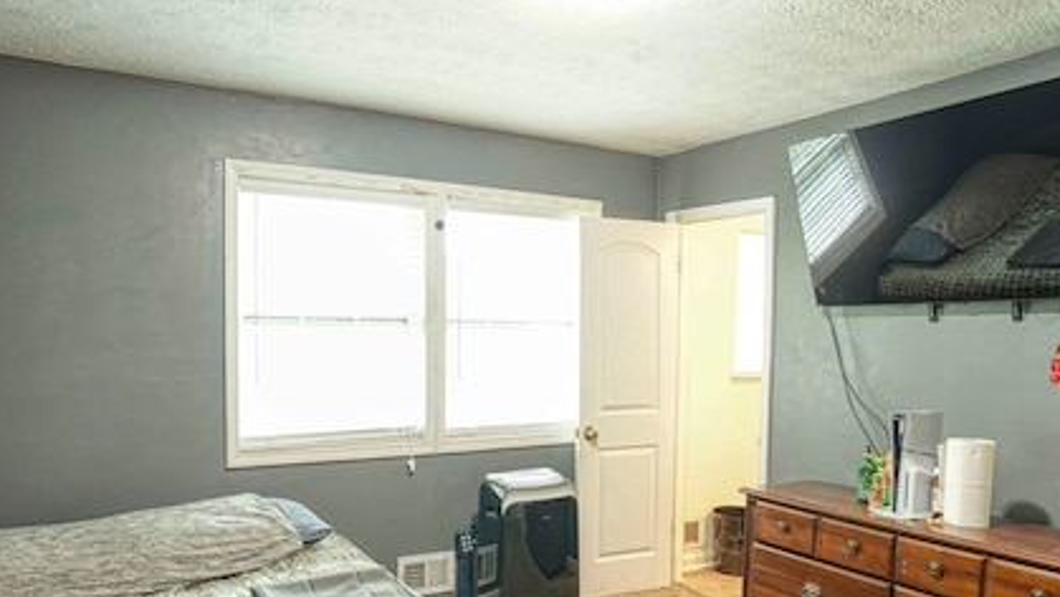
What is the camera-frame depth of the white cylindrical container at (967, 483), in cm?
250.4
